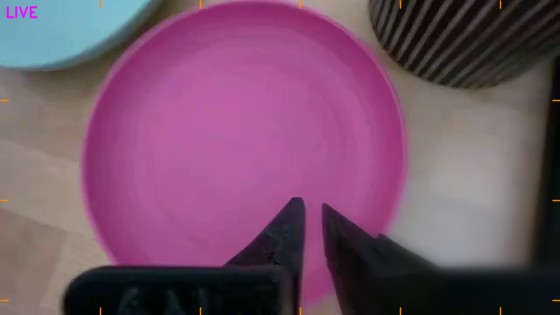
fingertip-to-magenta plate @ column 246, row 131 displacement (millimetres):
34 to the left / 7 up / 86 forward
